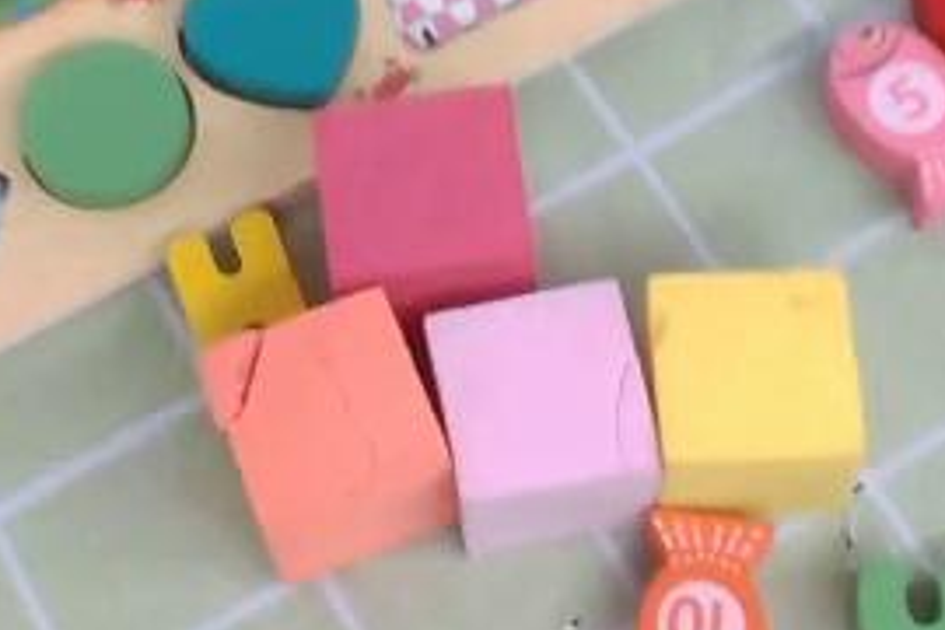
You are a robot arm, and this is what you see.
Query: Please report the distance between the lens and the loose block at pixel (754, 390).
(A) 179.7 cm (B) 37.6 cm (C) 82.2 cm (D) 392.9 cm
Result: (B)
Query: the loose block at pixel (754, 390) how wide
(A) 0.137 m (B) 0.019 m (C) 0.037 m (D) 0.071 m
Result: (C)
